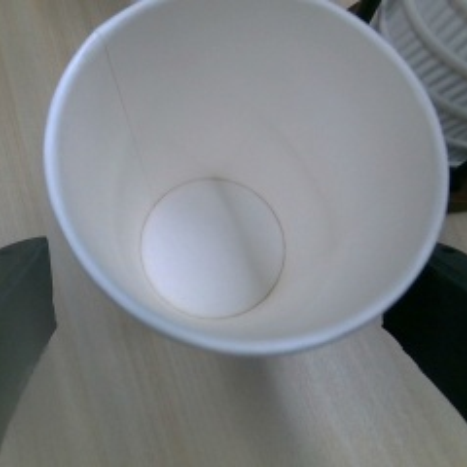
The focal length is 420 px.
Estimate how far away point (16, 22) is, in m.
0.201
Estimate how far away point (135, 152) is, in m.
0.131
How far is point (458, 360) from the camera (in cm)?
7.5
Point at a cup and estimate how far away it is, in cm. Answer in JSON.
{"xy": [181, 168], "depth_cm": 15.8}
